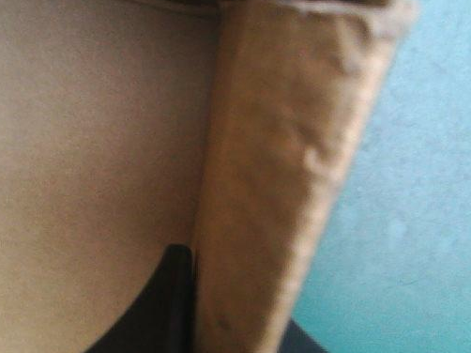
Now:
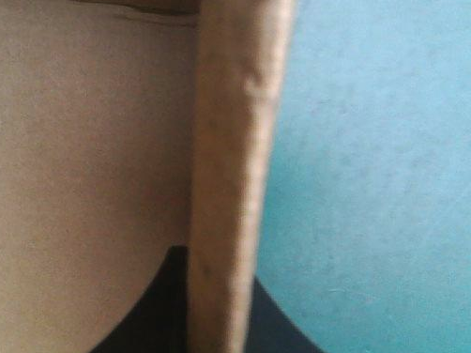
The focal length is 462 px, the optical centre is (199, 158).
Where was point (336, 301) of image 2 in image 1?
out of view
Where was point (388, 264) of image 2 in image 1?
out of view
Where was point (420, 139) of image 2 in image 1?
out of view
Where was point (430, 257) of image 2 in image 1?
out of view
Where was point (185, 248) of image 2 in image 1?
on the gripper
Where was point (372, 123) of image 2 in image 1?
out of view
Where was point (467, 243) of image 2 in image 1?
out of view
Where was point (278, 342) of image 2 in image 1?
on the gripper
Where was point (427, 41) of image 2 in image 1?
out of view
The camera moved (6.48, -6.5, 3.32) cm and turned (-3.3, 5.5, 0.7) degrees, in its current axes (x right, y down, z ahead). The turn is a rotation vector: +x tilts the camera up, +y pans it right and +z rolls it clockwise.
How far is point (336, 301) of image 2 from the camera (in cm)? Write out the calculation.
Same point in image 1: out of view, so can't triangulate
Depth ≈ 17.1 cm
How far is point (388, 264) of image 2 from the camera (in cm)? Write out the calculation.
Same point in image 1: out of view, so can't triangulate
Depth ≈ 16.9 cm
